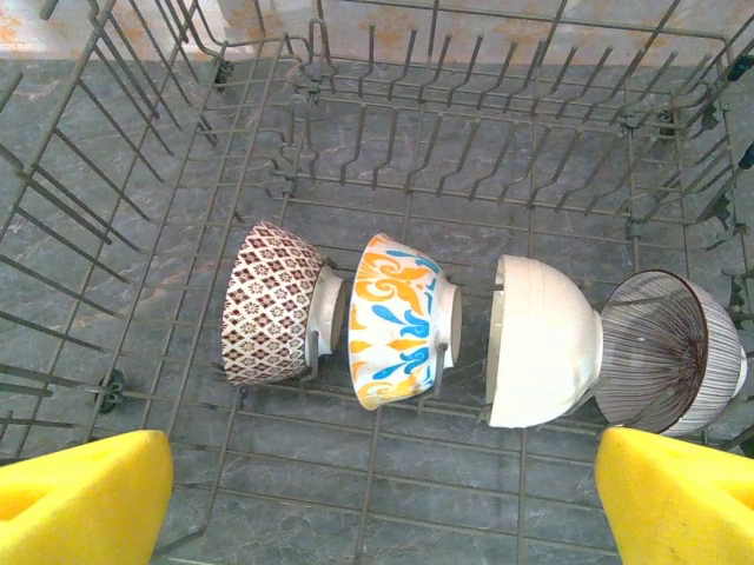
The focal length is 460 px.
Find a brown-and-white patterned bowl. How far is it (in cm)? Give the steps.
Position in the image: (271, 312)
Edge pixels: (268, 381), (299, 237)
Size in pixels = √((299 − 268)² + (381 − 237)²) = 147 px
True size ≈ 9.8 cm
Distance = focal length × true size / size in pixels = 460 × 9.8 / 147 = 30.7 cm
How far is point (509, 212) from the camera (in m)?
0.45
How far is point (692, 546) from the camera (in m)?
0.07
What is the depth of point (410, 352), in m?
0.28
